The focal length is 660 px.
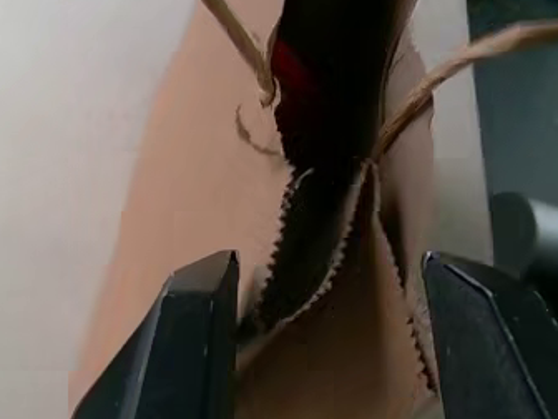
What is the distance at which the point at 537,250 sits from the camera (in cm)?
37.3

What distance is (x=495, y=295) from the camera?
77 millimetres

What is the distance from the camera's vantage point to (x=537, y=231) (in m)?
0.379

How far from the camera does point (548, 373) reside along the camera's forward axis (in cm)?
6.6

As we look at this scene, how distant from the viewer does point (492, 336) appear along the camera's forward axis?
0.073 metres

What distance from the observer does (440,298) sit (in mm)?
93

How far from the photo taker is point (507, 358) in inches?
2.72

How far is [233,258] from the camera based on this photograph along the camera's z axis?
0.096 metres

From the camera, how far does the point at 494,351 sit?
0.073 metres
